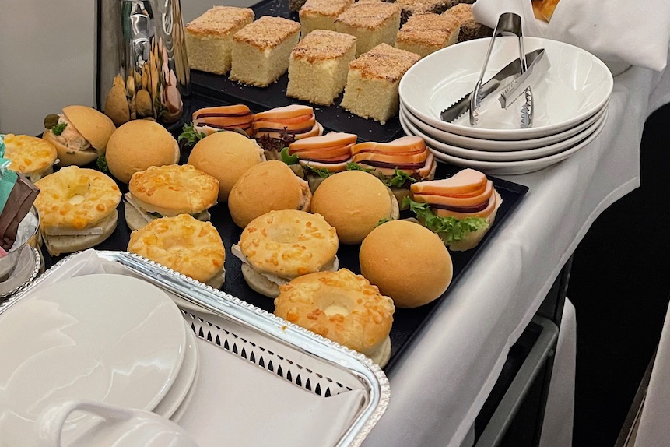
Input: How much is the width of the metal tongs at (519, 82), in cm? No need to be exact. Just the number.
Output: 4
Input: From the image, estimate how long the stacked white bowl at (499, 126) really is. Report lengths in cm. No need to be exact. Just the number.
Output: 18
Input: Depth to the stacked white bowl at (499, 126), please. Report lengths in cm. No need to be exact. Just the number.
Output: 85
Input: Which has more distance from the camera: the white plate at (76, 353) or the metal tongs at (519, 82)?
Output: metal tongs
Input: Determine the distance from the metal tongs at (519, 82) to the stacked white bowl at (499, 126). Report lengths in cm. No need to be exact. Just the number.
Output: 6
